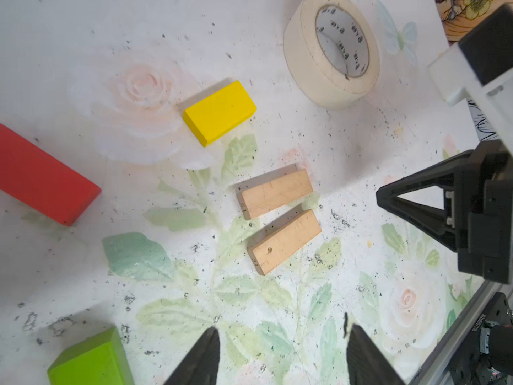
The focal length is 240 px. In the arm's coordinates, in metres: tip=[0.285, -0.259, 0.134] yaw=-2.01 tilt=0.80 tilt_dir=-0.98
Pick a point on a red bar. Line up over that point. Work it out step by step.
Red bar: at (26, 173)
Going straight down, the gripper lands at: (213, 298)
Gap right in the picture ≈ -0.120 m
Gap up in the picture ≈ 0.079 m
Picture right, in the arm's axes = (cos(yaw), sin(yaw)) = (cos(-2.01), sin(-2.01)) = (-0.425, -0.905)
Picture up, in the arm's axes = (-sin(yaw), cos(yaw)) = (0.905, -0.425)
Move = gap right × picture right + gap up × picture up = -0.120 × (-0.425, -0.905) + 0.079 × (0.905, -0.425) = (0.122, 0.075) m
Target = tip + move = (0.285, -0.259) + (0.122, 0.075) = (0.407, -0.184) m
Distance to move = √(0.122² + 0.075²) = 0.143 m
Lined up already (within 0.02 m)? 0.143 ≥ 0.02, so no
